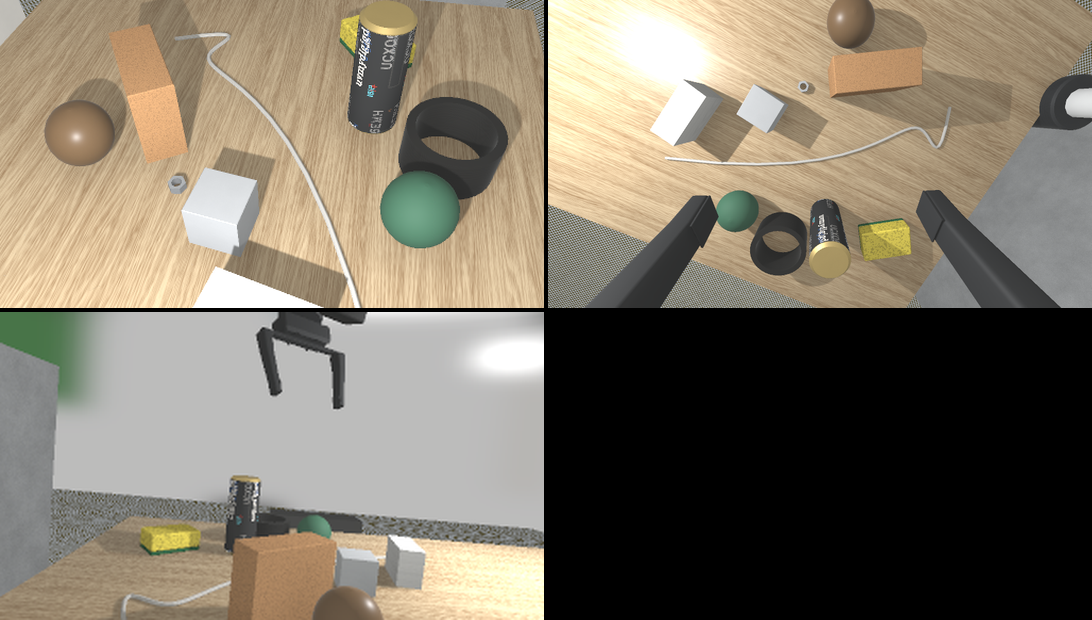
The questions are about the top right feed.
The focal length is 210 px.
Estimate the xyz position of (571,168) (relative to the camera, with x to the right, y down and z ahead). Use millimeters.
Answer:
(-426, 25, 357)

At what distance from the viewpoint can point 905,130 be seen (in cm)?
35.6

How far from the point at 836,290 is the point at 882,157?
290 millimetres

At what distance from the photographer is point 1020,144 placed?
1.836 ft

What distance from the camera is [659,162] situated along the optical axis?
360mm

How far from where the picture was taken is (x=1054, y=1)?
325 mm

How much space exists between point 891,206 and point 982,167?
179 millimetres

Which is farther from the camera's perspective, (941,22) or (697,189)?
(697,189)

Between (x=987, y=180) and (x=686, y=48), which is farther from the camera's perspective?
(x=987, y=180)

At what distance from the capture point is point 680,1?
310 millimetres

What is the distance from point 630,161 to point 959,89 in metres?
0.572

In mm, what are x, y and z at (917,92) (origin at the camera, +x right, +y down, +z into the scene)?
(163, -102, 348)

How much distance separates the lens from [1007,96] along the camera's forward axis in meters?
0.353

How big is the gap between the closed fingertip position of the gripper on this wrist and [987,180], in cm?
41.9

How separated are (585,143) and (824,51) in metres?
0.425

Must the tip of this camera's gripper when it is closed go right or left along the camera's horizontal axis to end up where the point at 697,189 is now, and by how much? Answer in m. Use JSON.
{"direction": "left", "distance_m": 0.218}

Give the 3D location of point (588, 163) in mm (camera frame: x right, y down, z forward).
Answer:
(-395, 16, 356)

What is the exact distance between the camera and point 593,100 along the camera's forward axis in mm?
335

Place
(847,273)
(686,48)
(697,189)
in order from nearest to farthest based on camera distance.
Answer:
(686,48) < (697,189) < (847,273)

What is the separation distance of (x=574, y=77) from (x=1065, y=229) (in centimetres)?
90.7

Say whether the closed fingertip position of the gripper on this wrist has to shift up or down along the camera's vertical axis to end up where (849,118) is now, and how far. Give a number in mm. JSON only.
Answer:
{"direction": "up", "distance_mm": 84}

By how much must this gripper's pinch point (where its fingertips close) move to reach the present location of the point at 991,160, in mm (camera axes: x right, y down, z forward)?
(311, -14, 272)

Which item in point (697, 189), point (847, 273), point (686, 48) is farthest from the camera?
point (847, 273)

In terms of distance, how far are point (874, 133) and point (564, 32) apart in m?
0.504

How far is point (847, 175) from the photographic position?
37.5 cm

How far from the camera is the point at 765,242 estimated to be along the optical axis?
398mm
